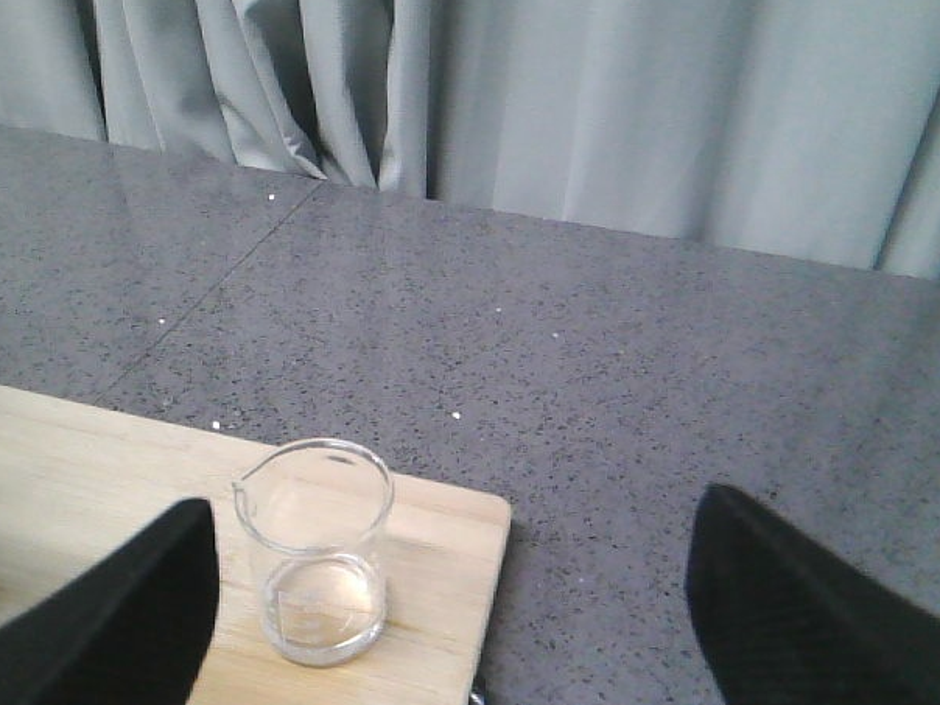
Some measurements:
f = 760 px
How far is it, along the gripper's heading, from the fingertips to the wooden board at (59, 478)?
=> 18.0 cm
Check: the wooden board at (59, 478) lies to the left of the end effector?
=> yes
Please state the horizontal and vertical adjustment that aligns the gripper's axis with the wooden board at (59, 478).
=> 16.3 cm left, 9.4 cm down
